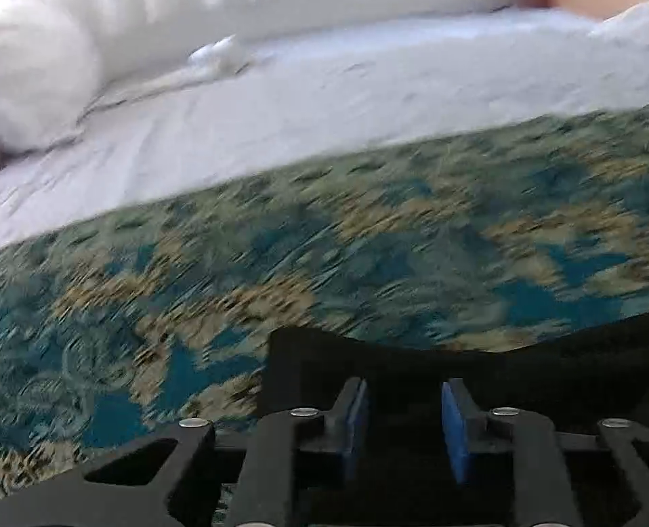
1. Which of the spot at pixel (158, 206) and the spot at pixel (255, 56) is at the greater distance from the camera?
The spot at pixel (255, 56)
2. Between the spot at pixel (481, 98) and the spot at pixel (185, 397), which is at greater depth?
The spot at pixel (481, 98)
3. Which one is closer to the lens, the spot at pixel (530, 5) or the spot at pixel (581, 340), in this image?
The spot at pixel (581, 340)
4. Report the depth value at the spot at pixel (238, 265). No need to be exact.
351 millimeters
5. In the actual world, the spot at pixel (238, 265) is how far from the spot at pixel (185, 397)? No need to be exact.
123 millimeters
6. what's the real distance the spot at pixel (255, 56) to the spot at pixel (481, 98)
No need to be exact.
732 millimeters
